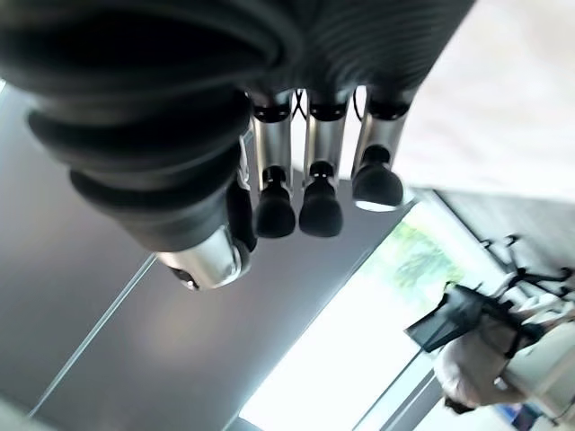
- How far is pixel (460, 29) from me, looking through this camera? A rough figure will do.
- Looks like 18 cm.
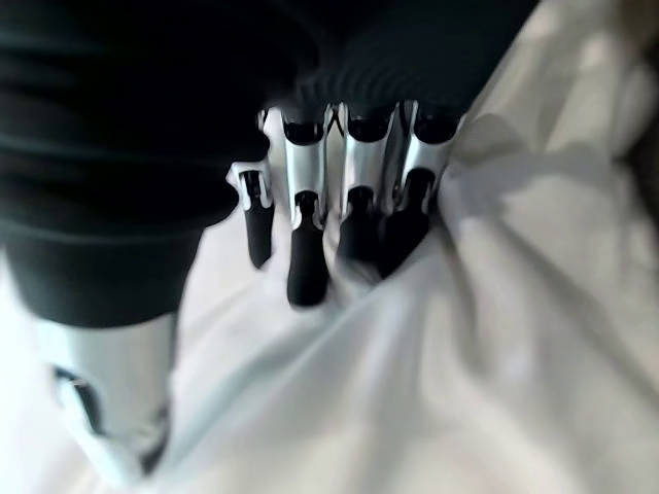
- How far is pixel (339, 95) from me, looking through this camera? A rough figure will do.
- Looks like 7 cm.
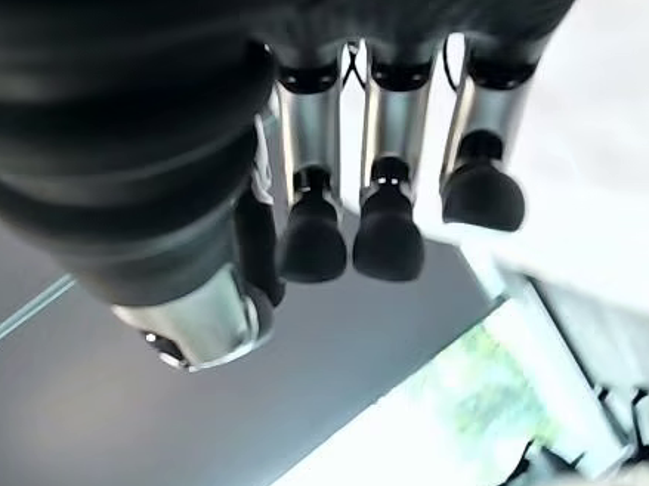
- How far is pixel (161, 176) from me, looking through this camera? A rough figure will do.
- Looks like 7 cm.
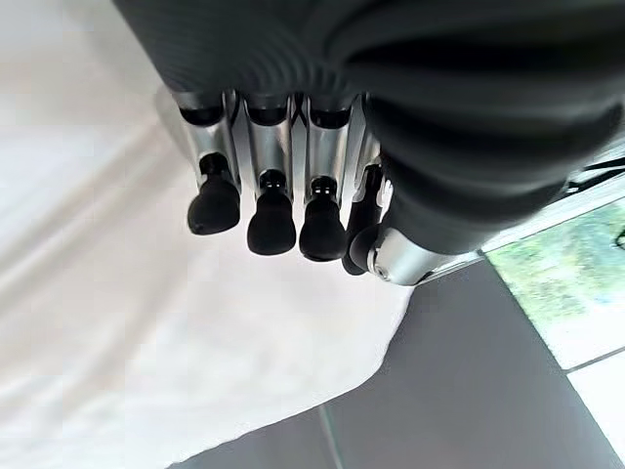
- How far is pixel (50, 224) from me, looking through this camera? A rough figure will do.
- Looks like 14 cm.
